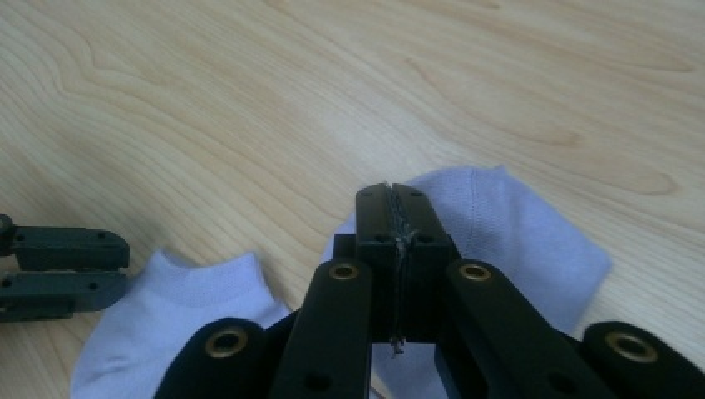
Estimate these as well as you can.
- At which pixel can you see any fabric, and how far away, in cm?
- column 516, row 250, 14 centimetres
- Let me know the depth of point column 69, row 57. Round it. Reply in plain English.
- The depth is 26 centimetres.
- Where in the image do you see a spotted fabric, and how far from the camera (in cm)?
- The camera can't see the spotted fabric from here.
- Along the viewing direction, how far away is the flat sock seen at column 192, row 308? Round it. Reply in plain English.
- Close to 16 centimetres.
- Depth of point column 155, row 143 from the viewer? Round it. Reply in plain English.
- The depth is 21 centimetres.
